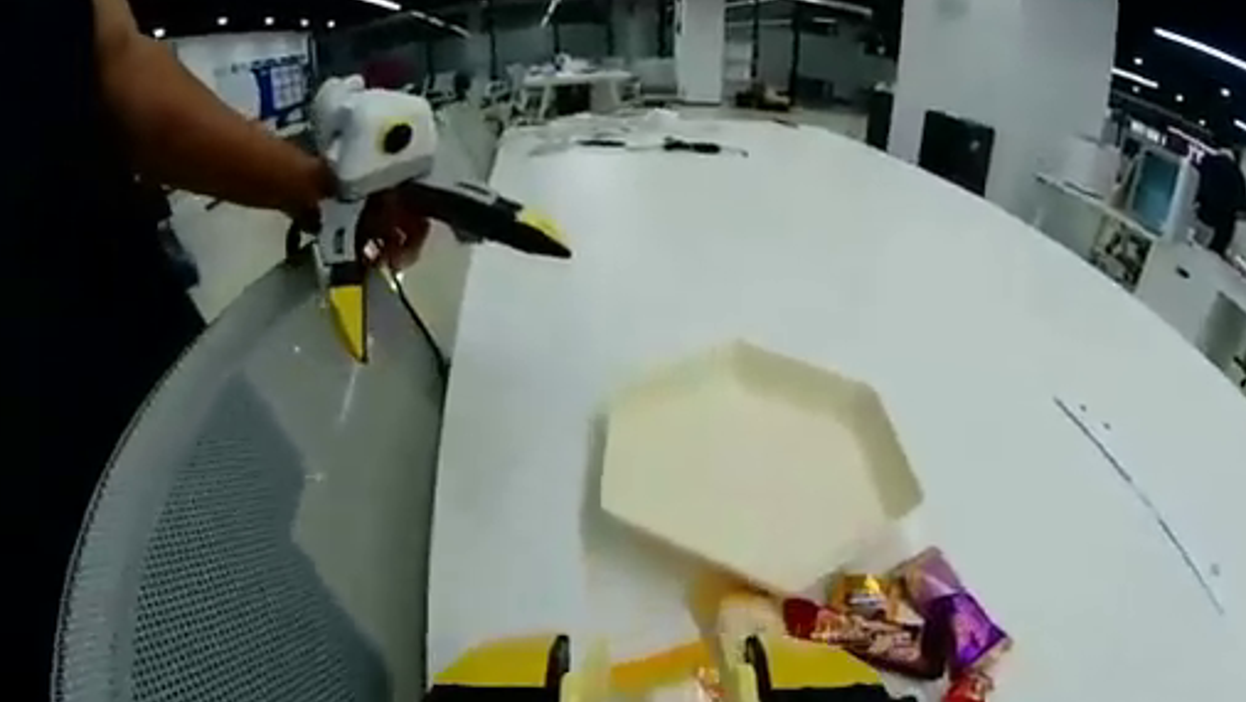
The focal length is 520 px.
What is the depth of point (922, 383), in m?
0.443
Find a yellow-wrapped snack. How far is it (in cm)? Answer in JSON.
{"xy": [666, 693], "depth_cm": 21.2}
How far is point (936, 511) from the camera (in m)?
0.324
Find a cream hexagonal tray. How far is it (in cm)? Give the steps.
Pixel: (754, 459)
Edges: (619, 396), (892, 521)
Apparent size = sqrt((892 - 619)^2 + (521 - 396)^2) = 300 px
Actual size ≈ 20.8 cm
Depth = focal length * actual size / apparent size = 520 * 20.8 / 300 = 36.1 cm
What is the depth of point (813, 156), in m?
1.250
